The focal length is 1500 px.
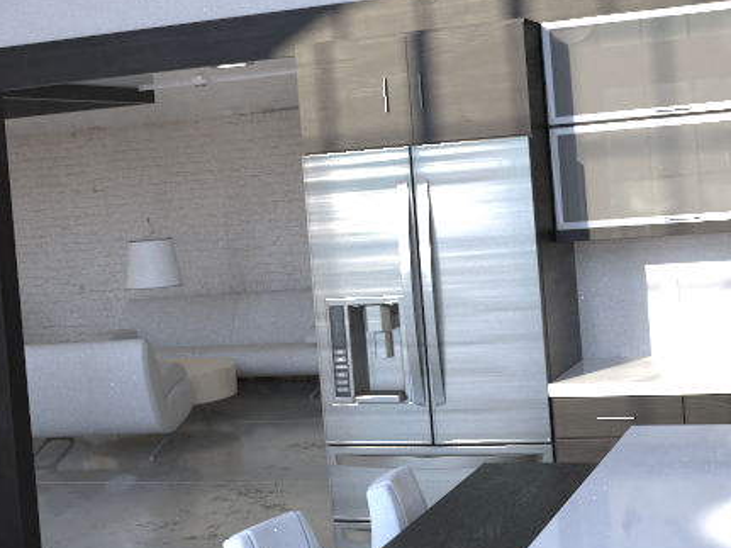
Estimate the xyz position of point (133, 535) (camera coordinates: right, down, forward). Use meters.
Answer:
(-1.15, 1.29, 7.41)

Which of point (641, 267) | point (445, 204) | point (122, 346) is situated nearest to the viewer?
point (445, 204)

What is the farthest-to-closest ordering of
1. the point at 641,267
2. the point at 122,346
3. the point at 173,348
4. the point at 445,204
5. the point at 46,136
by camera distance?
1. the point at 46,136
2. the point at 173,348
3. the point at 122,346
4. the point at 641,267
5. the point at 445,204

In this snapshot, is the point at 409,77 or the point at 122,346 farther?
the point at 122,346

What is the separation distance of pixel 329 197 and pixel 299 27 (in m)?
1.01

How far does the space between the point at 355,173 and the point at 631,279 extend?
121 cm

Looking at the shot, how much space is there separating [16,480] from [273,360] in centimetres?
484

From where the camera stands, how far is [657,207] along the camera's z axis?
18.2 ft

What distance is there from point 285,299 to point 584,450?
23.6 ft

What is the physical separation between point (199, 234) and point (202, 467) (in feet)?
13.7

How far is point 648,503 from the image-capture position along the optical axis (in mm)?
3152

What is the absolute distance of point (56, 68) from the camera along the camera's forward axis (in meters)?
6.62

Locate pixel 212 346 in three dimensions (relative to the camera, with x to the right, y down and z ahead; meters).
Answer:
(-1.23, 0.58, 12.03)

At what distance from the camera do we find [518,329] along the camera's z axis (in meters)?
5.40

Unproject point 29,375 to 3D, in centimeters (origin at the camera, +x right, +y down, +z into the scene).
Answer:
(-211, 64, 935)

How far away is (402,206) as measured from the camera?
5462mm

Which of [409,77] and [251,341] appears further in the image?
[251,341]

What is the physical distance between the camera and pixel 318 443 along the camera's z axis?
9.63m

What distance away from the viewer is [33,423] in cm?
952

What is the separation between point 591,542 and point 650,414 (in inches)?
98.6

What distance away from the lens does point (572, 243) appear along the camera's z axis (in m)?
5.98

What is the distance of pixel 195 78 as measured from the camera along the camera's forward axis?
26.9 ft

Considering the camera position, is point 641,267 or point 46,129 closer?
point 641,267
